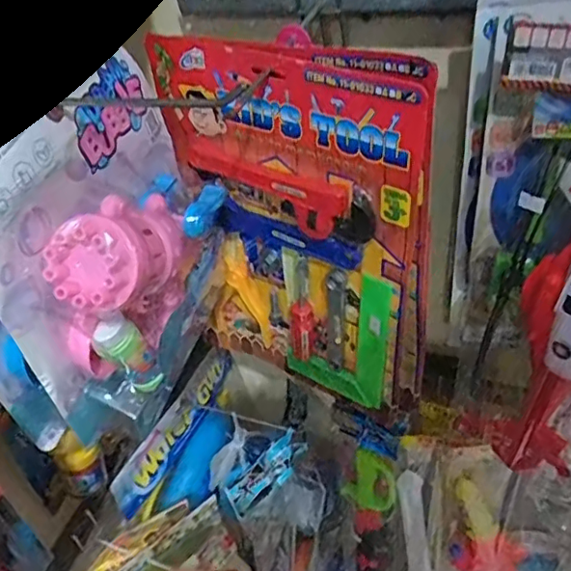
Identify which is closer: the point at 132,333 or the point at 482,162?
the point at 132,333

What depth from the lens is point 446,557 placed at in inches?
34.60

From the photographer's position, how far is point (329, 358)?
608 millimetres

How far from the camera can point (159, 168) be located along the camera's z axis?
498mm

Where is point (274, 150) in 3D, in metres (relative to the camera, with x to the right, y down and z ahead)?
(-0.009, -0.112, 0.484)

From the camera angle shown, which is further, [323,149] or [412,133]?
[323,149]

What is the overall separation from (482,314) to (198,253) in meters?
0.313

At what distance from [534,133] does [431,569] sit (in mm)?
738

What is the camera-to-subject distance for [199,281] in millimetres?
516

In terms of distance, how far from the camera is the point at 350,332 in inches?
22.45

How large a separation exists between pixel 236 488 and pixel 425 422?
265 millimetres

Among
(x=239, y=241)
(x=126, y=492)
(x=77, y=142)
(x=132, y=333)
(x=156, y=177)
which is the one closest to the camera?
(x=77, y=142)

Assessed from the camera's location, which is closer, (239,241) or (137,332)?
(137,332)

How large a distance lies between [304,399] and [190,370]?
17.8 cm

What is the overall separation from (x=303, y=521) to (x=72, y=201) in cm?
62.3

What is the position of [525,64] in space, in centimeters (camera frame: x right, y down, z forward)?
(17.0, -15.7, 41.1)

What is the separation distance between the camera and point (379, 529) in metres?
0.851

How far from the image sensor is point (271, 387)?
3.302 feet

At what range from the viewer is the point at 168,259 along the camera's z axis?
16.38 inches

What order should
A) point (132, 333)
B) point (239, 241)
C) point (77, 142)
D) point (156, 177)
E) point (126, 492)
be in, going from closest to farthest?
point (77, 142) < point (132, 333) < point (156, 177) < point (239, 241) < point (126, 492)

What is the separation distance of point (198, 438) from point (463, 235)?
48.5 centimetres

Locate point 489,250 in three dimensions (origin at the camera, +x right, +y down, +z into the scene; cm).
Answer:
(18.8, -3.2, 53.4)

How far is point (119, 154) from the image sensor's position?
1.438 feet
